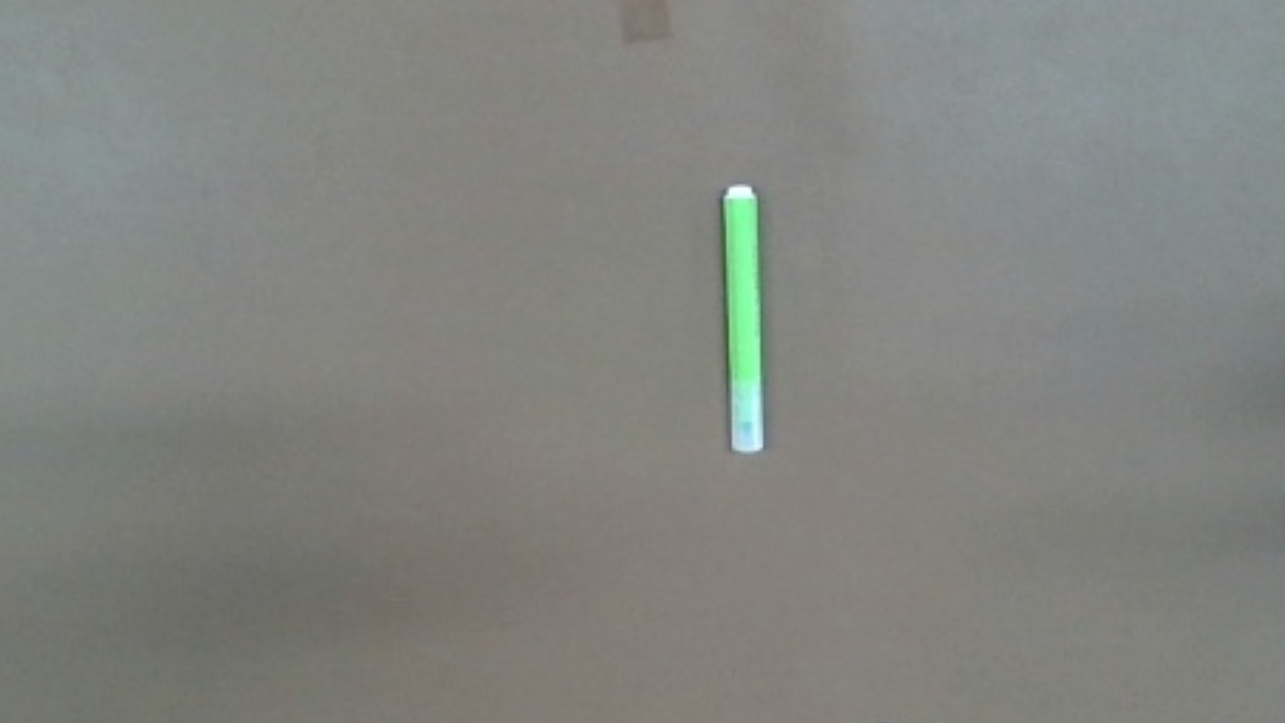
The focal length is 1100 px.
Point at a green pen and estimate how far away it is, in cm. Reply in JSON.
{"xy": [738, 202], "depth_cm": 54.1}
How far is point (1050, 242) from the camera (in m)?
0.547
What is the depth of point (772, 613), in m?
0.570
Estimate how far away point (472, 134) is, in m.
0.545
